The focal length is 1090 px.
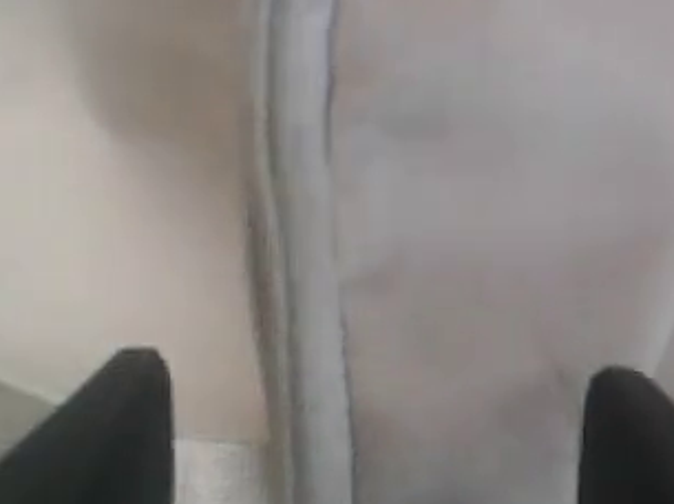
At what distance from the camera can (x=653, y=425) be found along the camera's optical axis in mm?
103

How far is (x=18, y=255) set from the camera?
0.203 m

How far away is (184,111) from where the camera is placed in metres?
0.201

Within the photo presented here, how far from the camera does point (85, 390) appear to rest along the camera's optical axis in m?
0.108

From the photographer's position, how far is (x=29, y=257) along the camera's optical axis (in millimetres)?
202

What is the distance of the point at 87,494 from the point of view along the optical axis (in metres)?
0.090

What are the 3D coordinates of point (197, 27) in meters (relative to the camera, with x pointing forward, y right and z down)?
(0.199, -0.026, -0.041)

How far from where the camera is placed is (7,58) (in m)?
0.206

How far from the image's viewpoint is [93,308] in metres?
0.200

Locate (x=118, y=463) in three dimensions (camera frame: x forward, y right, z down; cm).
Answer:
(9.8, -1.9, 1.8)

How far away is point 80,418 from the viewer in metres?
0.101

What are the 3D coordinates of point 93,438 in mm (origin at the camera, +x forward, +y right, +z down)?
(97, -21, 16)
